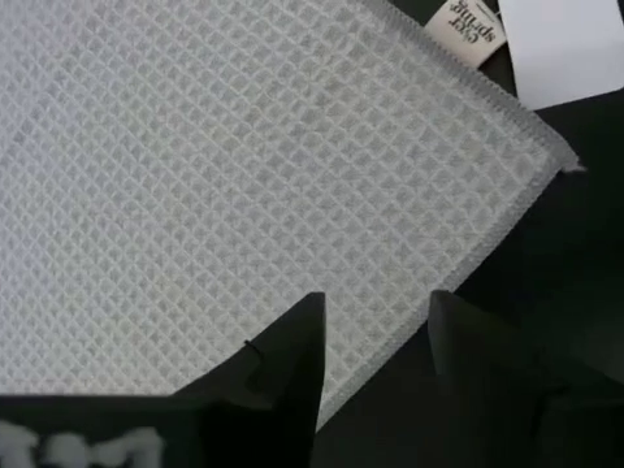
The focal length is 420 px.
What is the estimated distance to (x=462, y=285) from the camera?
152mm

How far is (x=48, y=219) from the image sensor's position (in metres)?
0.212

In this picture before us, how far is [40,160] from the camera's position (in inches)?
8.35

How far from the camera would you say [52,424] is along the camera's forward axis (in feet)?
0.117

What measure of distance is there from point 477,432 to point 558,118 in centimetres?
11.4

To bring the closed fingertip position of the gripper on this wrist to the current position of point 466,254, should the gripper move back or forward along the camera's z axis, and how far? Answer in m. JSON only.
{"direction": "forward", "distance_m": 0.043}

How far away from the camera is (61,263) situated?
0.689 ft

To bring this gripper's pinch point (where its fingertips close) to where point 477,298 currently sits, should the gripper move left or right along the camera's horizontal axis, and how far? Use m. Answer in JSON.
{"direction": "right", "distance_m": 0.044}

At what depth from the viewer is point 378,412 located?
0.164 meters

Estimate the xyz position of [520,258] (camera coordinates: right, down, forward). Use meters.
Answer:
(0.074, 0.009, 0.145)

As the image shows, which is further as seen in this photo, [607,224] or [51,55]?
[51,55]

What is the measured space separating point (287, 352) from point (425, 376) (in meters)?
0.105

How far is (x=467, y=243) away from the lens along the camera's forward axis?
0.151m

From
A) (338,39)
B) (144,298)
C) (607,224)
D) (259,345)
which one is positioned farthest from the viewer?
(144,298)

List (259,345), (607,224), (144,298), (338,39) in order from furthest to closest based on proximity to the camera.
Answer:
(144,298)
(338,39)
(607,224)
(259,345)

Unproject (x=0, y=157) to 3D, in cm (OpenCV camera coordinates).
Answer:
(-15.7, -3.8, 22.0)

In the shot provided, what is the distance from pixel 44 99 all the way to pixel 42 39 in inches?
1.13

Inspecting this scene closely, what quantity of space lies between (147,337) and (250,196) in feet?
0.269

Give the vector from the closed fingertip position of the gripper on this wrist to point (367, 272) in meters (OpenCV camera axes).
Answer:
(0.005, -0.004, 0.054)

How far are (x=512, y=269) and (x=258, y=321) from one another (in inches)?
4.03

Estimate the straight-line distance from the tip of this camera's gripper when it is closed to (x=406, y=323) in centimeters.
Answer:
5.6

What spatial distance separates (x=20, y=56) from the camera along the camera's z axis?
0.214 metres

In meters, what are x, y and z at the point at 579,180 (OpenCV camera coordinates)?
(0.092, -0.018, 0.139)

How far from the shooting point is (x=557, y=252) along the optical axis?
0.142 meters

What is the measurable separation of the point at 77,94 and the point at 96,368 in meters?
0.131

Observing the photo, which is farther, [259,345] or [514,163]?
[514,163]

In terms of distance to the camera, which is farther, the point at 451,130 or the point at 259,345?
the point at 451,130
